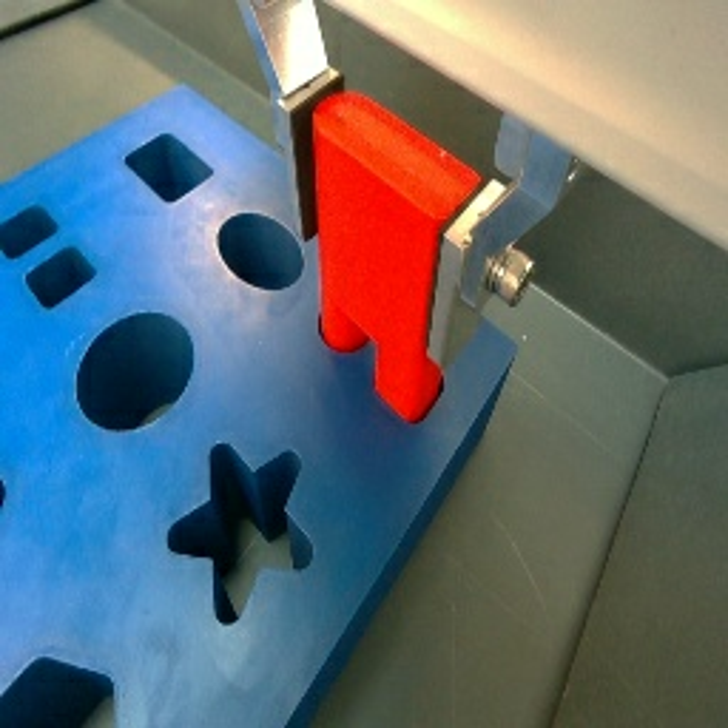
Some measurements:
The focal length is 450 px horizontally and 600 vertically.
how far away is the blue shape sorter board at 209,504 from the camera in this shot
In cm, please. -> 15.2
